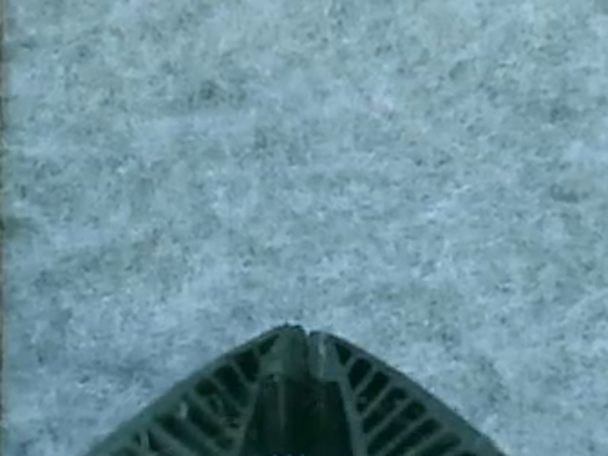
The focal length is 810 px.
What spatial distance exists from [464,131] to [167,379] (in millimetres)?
75

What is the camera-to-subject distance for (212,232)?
166mm

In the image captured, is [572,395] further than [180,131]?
No

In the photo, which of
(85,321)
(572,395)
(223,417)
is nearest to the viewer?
(223,417)

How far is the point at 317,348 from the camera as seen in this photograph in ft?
0.408

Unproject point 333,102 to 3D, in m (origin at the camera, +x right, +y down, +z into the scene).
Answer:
(0.006, -0.026, 0.168)

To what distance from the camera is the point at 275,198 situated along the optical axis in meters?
0.165

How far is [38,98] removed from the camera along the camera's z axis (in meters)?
0.183

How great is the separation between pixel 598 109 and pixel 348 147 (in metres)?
0.050

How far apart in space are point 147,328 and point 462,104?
77 millimetres

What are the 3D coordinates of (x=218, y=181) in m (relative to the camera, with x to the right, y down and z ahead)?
(-0.018, -0.010, 0.168)

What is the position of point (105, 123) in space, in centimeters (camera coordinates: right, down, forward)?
(-4.2, -2.2, 17.7)

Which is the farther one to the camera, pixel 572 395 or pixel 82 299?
pixel 82 299

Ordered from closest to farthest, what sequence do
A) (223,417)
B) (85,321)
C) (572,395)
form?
(223,417) → (572,395) → (85,321)

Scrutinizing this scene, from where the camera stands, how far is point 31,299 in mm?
170

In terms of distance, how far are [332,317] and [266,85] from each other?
52 millimetres

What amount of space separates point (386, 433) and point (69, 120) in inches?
4.28

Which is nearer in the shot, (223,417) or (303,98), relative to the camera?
(223,417)

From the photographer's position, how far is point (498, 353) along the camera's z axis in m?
0.149

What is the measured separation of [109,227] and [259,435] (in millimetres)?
72

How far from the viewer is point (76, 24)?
18.6 centimetres

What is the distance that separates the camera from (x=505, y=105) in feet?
0.527

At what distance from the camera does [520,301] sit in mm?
150
